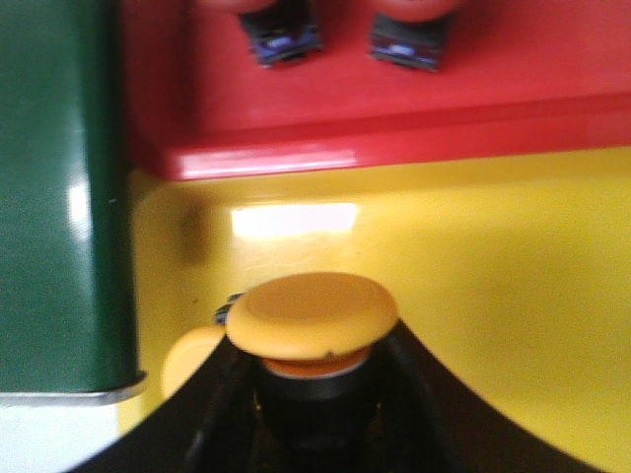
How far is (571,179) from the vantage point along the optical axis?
0.211m

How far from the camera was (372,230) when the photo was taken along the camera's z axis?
0.227m

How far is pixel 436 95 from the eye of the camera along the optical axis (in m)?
0.217

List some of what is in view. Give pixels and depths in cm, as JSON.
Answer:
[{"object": "yellow tray", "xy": [493, 297], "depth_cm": 22.1}]

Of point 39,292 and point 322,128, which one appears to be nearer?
point 39,292

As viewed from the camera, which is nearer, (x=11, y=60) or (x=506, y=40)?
(x=11, y=60)

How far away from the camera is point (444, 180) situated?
0.208 meters

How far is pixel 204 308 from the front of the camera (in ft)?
0.804

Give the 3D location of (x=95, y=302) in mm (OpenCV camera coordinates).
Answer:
(-83, 28, 180)

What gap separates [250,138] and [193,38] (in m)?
0.063

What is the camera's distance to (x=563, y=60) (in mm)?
207

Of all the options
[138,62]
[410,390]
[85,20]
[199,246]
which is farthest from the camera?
[199,246]

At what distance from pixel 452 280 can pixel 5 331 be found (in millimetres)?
186

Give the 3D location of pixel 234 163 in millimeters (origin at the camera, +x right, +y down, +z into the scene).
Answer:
(-36, -26, 203)

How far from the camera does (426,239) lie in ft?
0.734

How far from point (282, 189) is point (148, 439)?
15.6cm

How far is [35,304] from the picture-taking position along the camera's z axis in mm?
183

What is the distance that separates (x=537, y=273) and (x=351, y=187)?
9.2cm
